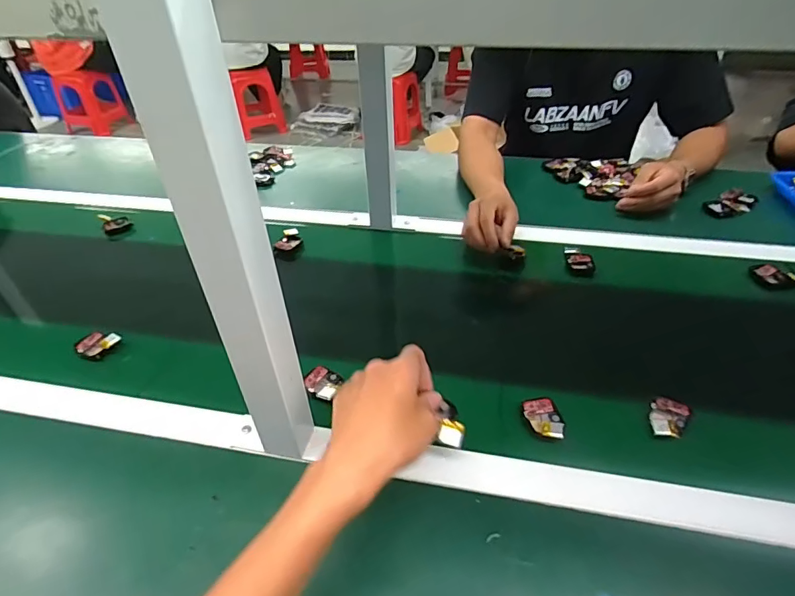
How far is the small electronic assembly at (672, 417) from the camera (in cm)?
48.5
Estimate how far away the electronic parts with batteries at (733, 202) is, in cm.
85.1
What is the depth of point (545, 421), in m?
0.480
